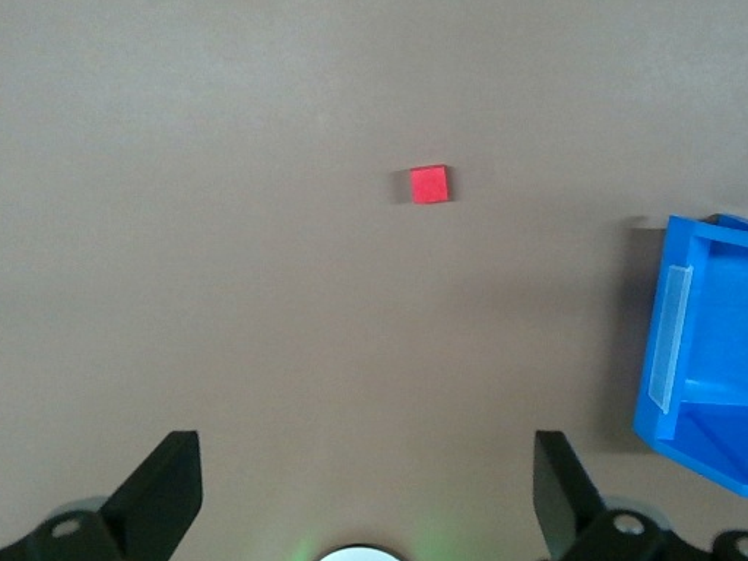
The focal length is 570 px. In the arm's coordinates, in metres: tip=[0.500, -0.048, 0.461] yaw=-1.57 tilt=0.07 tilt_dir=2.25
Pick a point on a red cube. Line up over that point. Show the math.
Red cube: pixel (431, 178)
Where the gripper would land: (417, 257)
Error right in the image ≈ 0.017 m
Error up in the image ≈ 0.084 m
Image right, in the arm's axes = (cos(yaw), sin(yaw)) = (cos(-1.57), sin(-1.57)) = (0.001, -1.000)
Image up, in the arm's axes = (-sin(yaw), cos(yaw)) = (1.000, 0.001)
Move = error right · image right + error up · image up = 0.017 · (0.001, -1.000) + 0.084 · (1.000, 0.001) = (0.084, -0.017) m
Target = tip + move = (0.500, -0.048) + (0.084, -0.017) = (0.584, -0.065) m
Length of the move = √(0.084² + (-0.017)²) = 0.086 m
Lined up before the move (within 0.02 m)? 0.086 ≥ 0.02, so no
